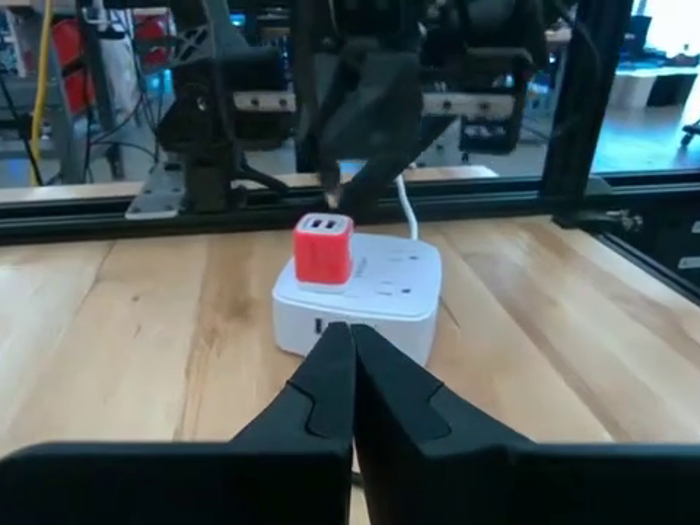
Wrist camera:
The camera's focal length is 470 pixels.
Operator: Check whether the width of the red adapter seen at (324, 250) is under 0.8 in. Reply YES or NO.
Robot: NO
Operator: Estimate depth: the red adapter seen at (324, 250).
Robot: It's roughly 0.273 m from the lens.
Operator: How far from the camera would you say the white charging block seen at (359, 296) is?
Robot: It's roughly 0.274 m from the lens.
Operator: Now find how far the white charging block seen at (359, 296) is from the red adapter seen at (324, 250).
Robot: Just about 0.034 m.
